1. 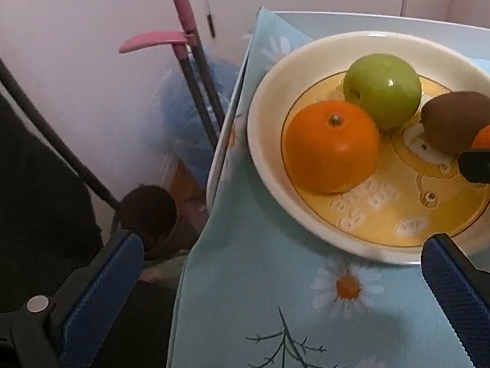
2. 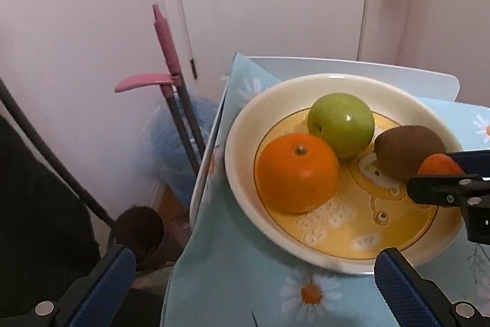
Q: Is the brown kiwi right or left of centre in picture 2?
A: right
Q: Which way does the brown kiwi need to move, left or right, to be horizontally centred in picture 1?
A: left
